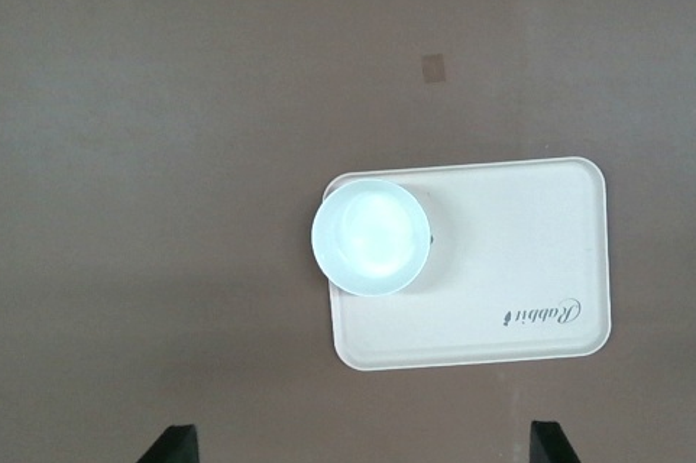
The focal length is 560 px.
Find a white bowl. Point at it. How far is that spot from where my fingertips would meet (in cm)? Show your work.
Where the fingertips would meet: at (367, 433), depth ~ 16.4 cm
White bowl: at (371, 230), depth ~ 59.8 cm
Forward = object depth - fingertip depth = 59.8 - 16.4 = 43.4 cm
Right of the fingertips ~ -2.3 cm
Down from the fingertips ~ -5.3 cm
Distance = sqrt(forward**2 + right**2 + down**2) = sqrt(43.4**2 + (-2.3)**2 + (-5.3)**2) = 43.8 cm
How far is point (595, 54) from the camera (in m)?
0.597
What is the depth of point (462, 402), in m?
0.630
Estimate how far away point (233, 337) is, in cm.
62.8
